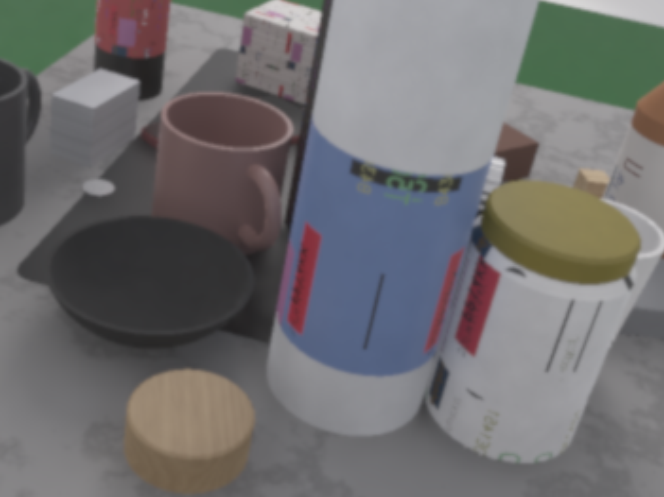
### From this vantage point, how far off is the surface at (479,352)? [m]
0.462 m

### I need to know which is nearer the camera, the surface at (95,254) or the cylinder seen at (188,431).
The cylinder seen at (188,431)

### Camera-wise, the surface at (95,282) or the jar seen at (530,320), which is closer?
The jar seen at (530,320)

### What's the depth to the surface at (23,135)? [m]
0.582 m

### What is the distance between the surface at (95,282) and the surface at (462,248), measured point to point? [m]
0.223 m

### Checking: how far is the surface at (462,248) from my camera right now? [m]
0.452 m

